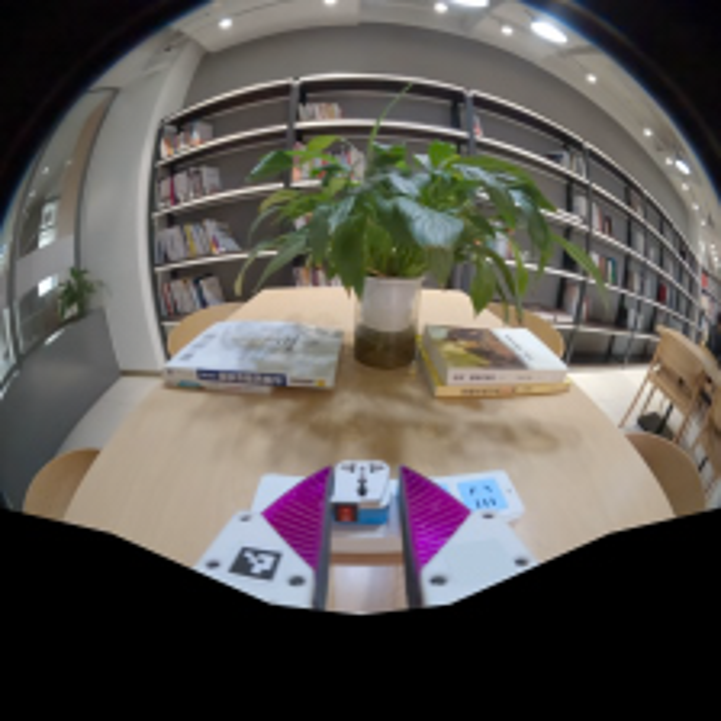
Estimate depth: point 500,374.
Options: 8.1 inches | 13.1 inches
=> 13.1 inches
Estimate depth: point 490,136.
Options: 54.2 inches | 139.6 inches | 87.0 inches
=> 54.2 inches
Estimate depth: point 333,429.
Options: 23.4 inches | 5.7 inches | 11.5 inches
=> 11.5 inches
